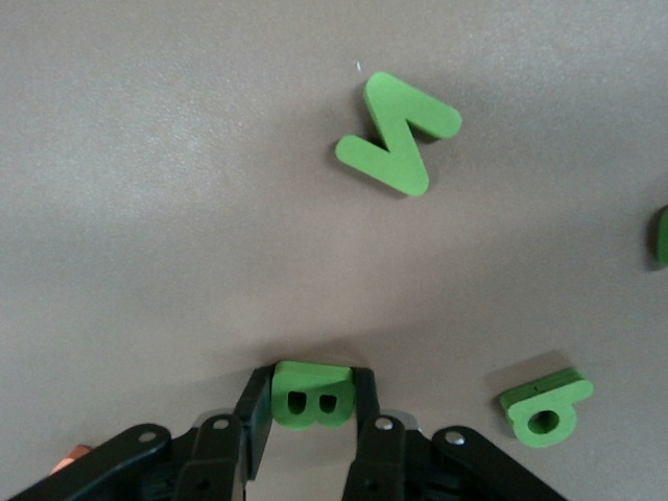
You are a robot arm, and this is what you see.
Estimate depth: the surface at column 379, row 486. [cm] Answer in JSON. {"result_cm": 8.5}
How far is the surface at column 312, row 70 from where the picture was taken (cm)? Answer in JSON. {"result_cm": 12.9}
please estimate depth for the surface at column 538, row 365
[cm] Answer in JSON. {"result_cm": 15.6}
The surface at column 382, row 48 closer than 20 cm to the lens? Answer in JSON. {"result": true}
